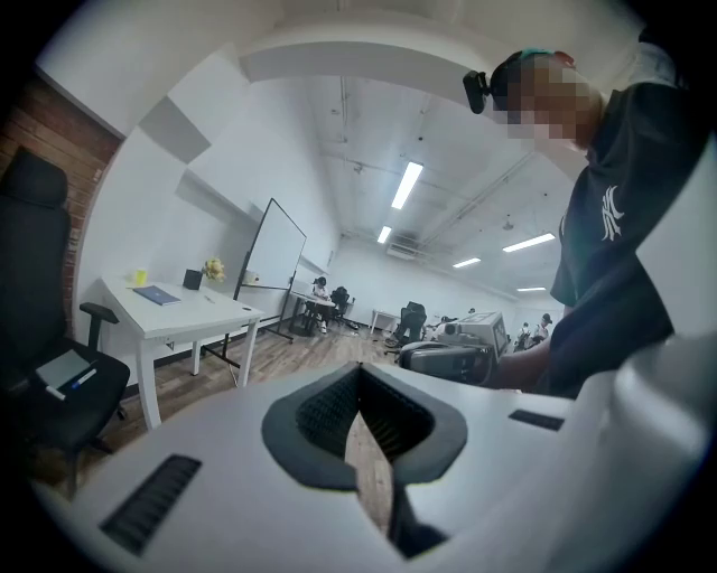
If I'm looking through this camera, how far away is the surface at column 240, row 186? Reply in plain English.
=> From where the picture was taken, the surface at column 240, row 186 is about 115.1 centimeters away.
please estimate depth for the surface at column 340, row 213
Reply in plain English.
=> Along the camera's viewing axis, the surface at column 340, row 213 is 464.9 centimeters out.
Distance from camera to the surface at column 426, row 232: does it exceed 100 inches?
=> Yep.
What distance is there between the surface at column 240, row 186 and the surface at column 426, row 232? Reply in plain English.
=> As the crow flies, the surface at column 240, row 186 to the surface at column 426, row 232 is 458.1 centimeters.
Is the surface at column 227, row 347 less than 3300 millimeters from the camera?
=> Yep.
